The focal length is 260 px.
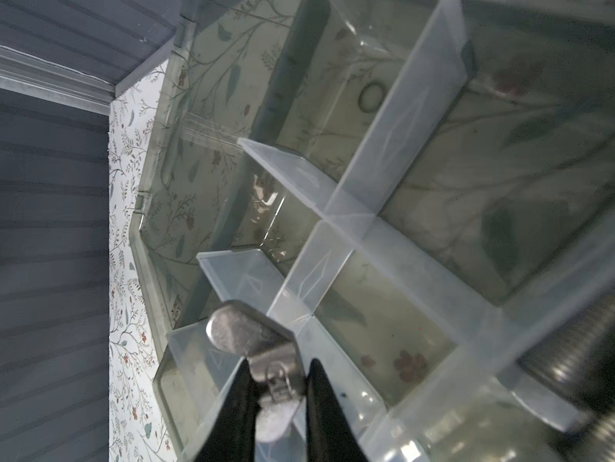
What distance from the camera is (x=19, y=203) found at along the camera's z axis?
0.386 m

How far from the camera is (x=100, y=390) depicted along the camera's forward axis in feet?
1.670

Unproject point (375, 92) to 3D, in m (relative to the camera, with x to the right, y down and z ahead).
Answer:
(0.037, -0.071, 0.145)

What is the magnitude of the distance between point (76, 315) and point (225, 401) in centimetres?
59.1

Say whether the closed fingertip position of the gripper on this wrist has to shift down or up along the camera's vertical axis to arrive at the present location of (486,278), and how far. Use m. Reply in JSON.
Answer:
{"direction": "up", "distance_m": 0.029}

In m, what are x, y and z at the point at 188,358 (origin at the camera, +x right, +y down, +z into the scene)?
(-0.085, 0.085, 0.178)

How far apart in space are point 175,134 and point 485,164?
277mm

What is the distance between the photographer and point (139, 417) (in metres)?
0.365

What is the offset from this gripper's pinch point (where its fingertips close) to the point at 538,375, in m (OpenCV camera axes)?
(0.087, -0.003, 0.001)

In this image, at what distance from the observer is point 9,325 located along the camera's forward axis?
389 millimetres

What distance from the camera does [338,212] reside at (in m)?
0.105

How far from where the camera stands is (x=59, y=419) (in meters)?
0.458

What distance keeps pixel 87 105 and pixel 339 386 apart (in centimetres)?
60.6

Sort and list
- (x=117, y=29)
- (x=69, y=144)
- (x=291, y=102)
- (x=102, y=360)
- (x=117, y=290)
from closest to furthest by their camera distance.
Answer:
1. (x=291, y=102)
2. (x=117, y=29)
3. (x=117, y=290)
4. (x=69, y=144)
5. (x=102, y=360)

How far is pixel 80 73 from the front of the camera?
409 millimetres

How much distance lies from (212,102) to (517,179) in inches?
9.18

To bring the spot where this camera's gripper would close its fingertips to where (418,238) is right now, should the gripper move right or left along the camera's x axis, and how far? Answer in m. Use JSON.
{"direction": "right", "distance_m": 0.065}

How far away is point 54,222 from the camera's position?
1.393ft

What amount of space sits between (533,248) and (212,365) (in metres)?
0.193

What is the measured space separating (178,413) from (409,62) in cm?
27.1

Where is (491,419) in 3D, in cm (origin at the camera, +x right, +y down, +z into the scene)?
(7.8, 7.6, 12.2)

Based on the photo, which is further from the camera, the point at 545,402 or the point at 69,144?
the point at 69,144

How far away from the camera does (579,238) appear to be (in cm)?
10.3

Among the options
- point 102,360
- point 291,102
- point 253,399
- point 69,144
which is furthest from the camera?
point 102,360

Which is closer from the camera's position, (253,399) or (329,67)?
(253,399)

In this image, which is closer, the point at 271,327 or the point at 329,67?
the point at 271,327

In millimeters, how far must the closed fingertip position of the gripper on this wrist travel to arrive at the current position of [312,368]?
14
